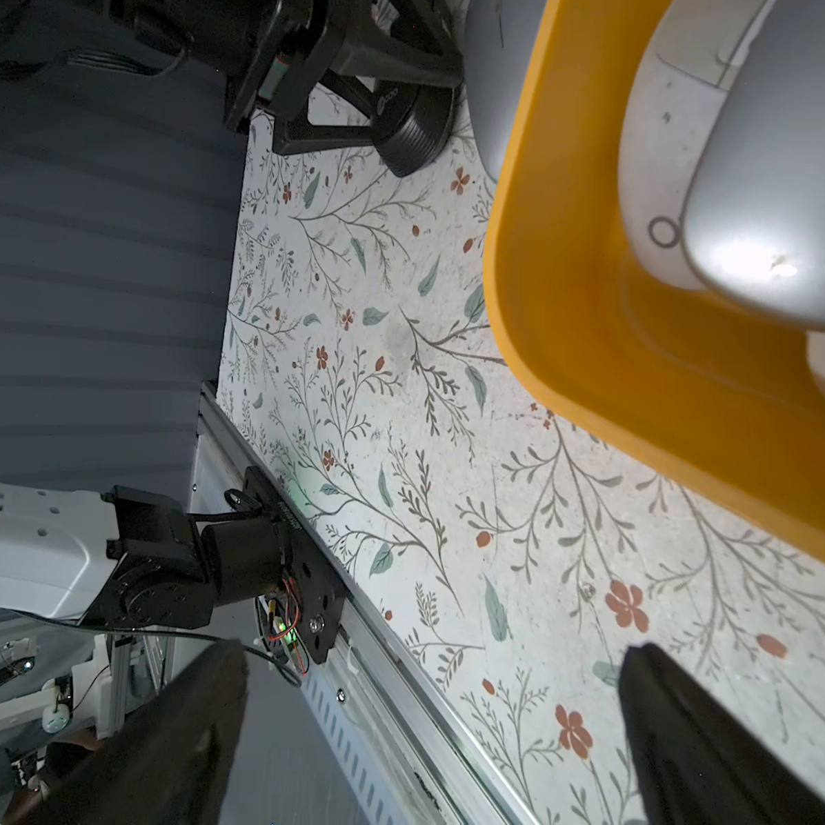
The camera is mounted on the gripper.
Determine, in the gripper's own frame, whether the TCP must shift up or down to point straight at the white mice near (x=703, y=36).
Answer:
up
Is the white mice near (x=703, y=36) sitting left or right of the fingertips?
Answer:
right
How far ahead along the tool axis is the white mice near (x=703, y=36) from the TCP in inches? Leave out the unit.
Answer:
3.9
